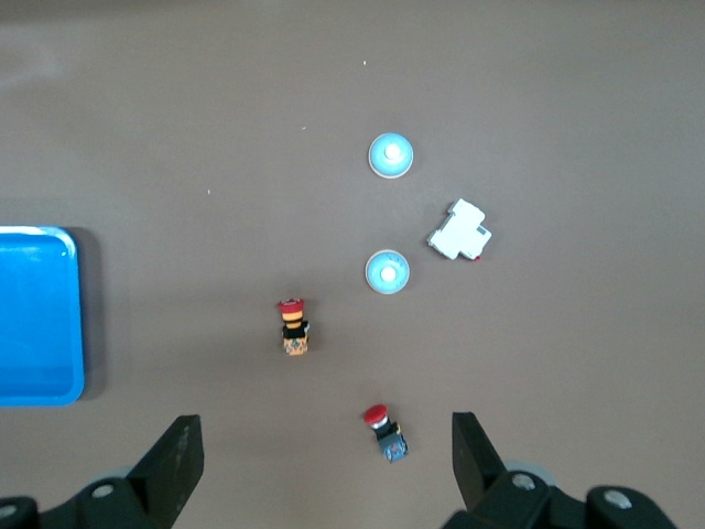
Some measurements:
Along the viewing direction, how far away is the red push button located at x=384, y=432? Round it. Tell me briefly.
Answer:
63 centimeters from the camera.
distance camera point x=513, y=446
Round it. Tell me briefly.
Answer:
Close to 65 centimeters.
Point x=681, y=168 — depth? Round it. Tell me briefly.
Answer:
Around 62 centimeters.
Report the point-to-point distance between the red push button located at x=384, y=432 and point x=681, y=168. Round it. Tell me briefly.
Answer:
~58 centimeters
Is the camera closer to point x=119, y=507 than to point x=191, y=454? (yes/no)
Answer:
yes
